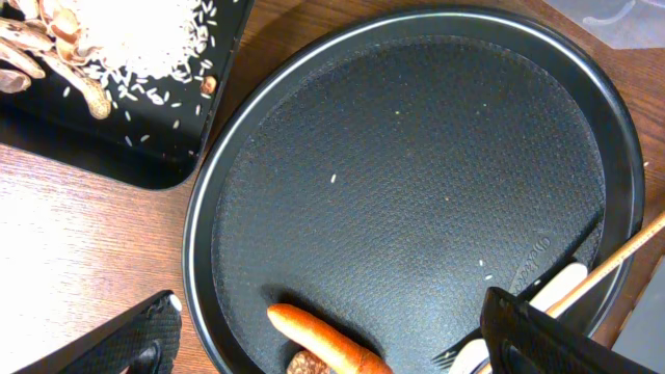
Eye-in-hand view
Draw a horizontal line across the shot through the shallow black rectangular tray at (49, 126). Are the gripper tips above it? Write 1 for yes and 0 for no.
0
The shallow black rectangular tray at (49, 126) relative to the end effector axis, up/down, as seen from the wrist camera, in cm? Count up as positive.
+1.6
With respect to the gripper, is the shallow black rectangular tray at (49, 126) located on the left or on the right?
left
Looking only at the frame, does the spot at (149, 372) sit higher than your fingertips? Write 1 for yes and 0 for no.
0
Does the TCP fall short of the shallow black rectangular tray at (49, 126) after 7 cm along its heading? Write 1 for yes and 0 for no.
1
